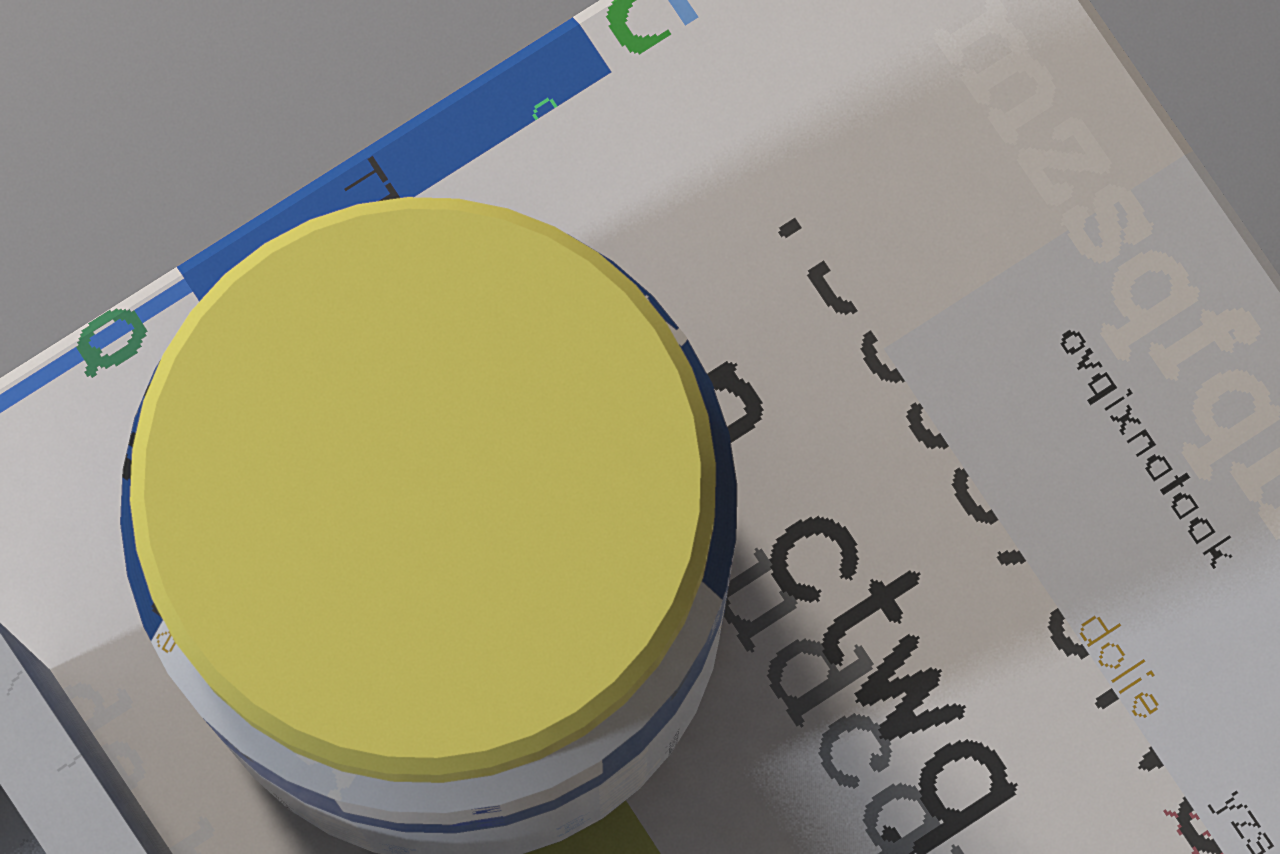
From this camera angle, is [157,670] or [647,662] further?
[157,670]

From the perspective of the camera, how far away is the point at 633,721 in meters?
0.593

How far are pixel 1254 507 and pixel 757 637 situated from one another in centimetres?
8.0

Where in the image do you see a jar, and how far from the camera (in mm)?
(434, 525), 579 mm

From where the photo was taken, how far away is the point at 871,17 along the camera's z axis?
70.7 centimetres

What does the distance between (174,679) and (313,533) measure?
3.2 cm

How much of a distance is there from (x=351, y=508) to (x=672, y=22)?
6.05 inches

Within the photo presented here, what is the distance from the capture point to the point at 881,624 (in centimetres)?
69.0

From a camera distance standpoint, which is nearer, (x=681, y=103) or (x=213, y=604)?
(x=213, y=604)

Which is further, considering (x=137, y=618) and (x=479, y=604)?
(x=137, y=618)

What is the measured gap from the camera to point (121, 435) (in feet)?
2.280

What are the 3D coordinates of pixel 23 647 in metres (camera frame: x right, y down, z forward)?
(-0.090, 0.032, 0.652)

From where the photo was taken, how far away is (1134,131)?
704 mm

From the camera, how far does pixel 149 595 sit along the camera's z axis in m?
0.595

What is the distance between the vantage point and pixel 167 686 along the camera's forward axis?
0.688 m

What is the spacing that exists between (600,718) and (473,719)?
18 mm

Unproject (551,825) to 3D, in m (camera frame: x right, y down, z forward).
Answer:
(-0.013, 0.058, 0.647)

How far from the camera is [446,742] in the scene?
1.883 feet
